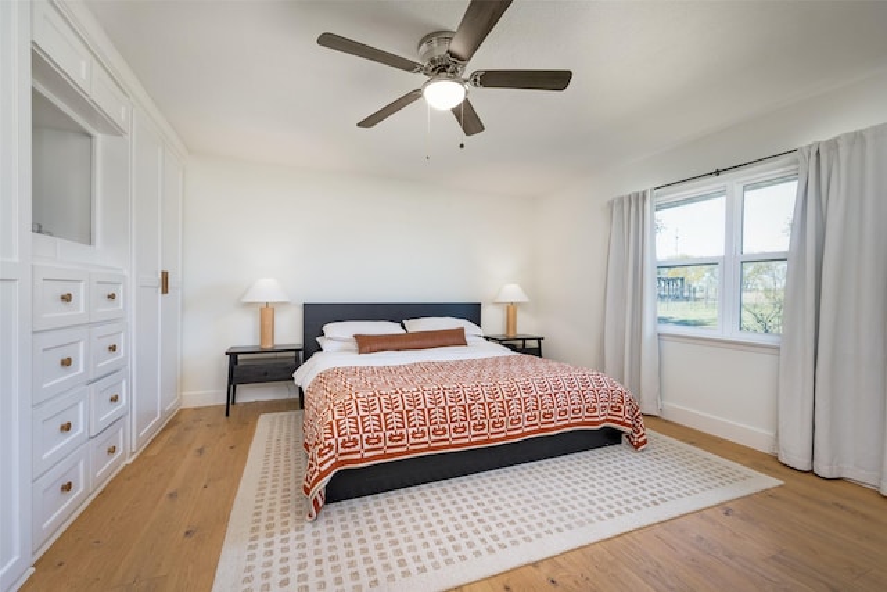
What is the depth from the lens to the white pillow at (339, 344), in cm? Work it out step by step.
Opposite edges: (317, 343), (356, 344)
Real size across the line of sight ≈ 37.1 cm
Size in the image = sqrt((356 - 317)^2 + (344 - 343)^2) = 39 px
Focal length ≈ 370 px
Distance from the camera = focal length * real size / size in the image = 370 * 37.1 / 39 = 352.0 cm
